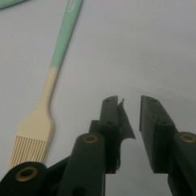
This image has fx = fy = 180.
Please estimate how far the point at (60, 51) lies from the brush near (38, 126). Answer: 78 mm.
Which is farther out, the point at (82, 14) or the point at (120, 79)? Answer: The point at (82, 14).
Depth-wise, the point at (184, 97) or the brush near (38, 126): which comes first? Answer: The point at (184, 97).
